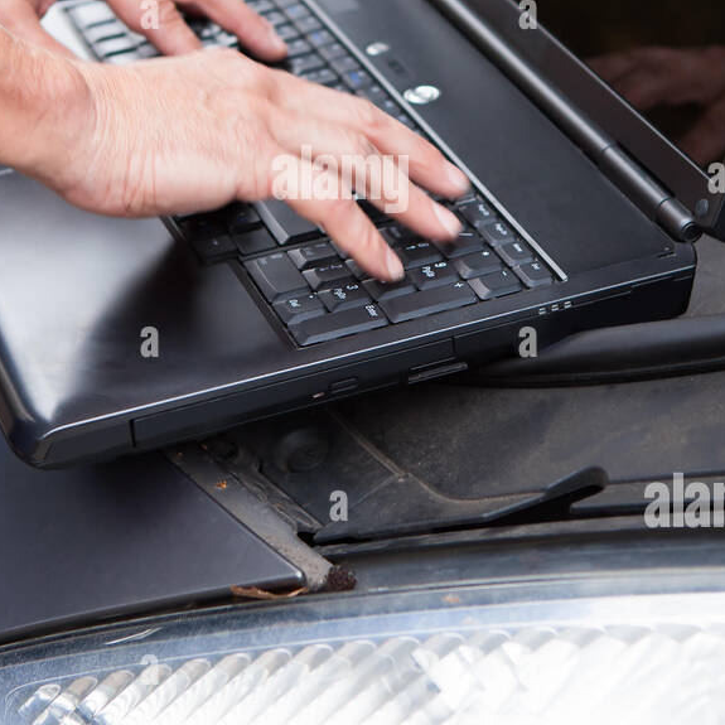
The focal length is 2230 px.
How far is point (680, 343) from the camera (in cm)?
89.1
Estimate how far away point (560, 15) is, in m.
1.021
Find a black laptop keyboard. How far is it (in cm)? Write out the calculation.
Location: (296, 241)
Opposite edges: (100, 1), (444, 310)
Apparent span = sqrt((444 - 100)**2 + (310 - 1)**2) = 462 px
Real span ~ 19.3 cm
Depth = focal length * real span / apparent span = 2230 * 19.3 / 462 = 93.2 cm
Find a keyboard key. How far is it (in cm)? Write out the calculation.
Location: (338, 324)
Opposite edges: (291, 334), (385, 315)
Apparent span = sqrt((385 - 291)**2 + (334 - 315)**2) = 96 px
Real span ~ 3.8 cm
Depth = focal length * real span / apparent span = 2230 * 3.8 / 96 = 88.3 cm
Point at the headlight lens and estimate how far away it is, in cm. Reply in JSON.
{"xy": [588, 656], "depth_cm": 81.0}
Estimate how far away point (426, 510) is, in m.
0.875
